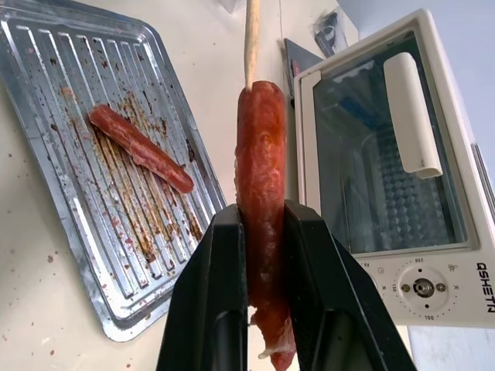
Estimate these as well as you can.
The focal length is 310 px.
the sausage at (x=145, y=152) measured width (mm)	19
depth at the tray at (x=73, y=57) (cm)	21.2
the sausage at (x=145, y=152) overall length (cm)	9.3
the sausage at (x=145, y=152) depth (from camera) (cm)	22.3
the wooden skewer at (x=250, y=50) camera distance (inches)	4.3
